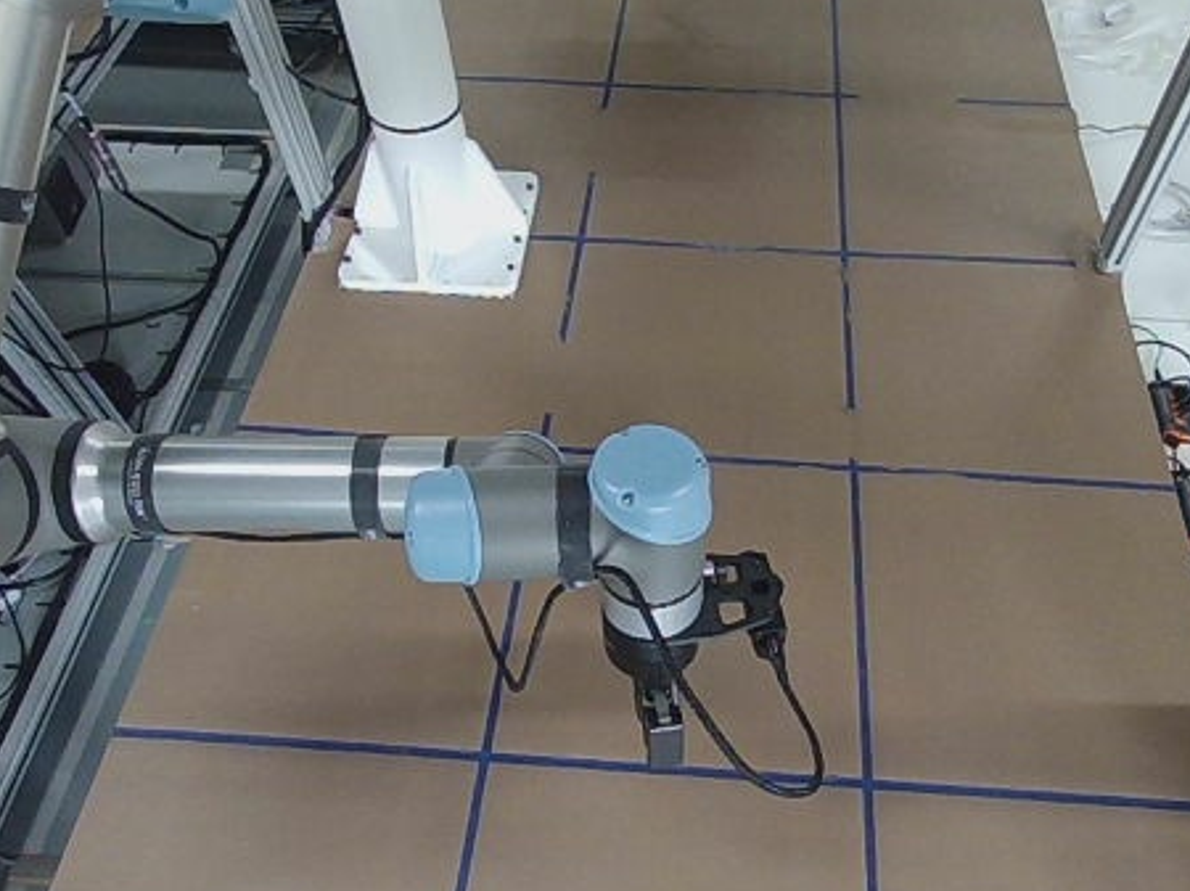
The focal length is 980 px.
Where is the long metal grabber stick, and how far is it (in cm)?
(1183, 207), 168.9 cm
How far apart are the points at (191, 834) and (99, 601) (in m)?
1.213
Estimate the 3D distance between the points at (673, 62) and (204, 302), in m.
1.377
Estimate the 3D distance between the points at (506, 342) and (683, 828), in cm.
70.6
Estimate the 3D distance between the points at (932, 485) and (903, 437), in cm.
7.8
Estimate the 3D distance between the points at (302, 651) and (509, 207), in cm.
72.0
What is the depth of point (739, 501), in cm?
120.7
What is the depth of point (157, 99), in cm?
313.2
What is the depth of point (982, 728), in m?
1.041
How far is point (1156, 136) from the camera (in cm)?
126.2
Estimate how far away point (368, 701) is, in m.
1.059
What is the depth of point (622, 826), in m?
0.981
